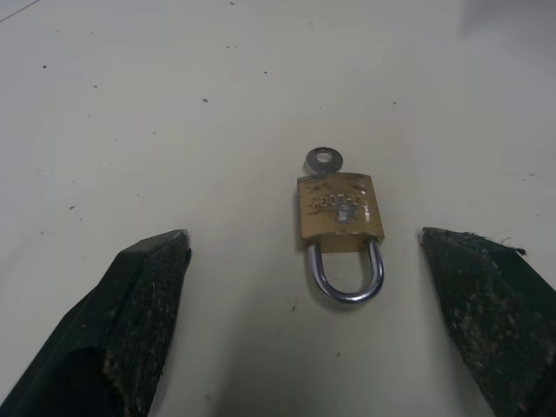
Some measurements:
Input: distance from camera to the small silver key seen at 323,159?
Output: 0.120 m
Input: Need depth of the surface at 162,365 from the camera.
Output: 0.080 m
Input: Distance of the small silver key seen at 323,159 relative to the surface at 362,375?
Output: 0.069 m
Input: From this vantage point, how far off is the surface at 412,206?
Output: 0.111 m
